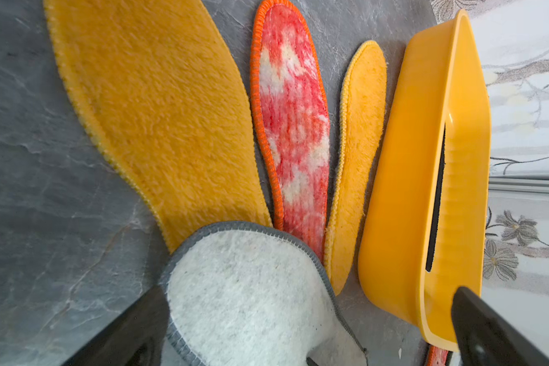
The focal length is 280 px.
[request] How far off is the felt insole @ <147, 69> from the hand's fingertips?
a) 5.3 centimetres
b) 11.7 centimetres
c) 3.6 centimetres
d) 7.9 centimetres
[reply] b
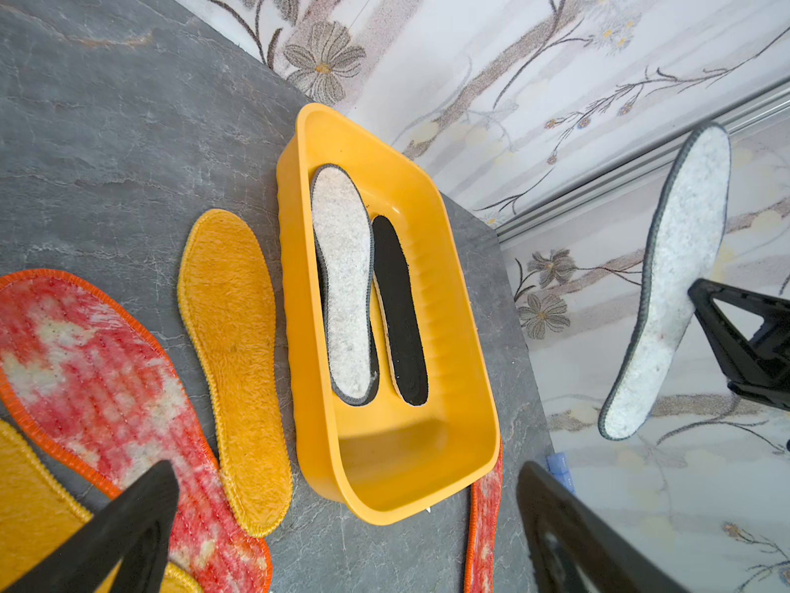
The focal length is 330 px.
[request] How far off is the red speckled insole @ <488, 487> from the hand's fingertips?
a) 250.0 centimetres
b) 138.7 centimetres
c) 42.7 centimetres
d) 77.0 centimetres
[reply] c
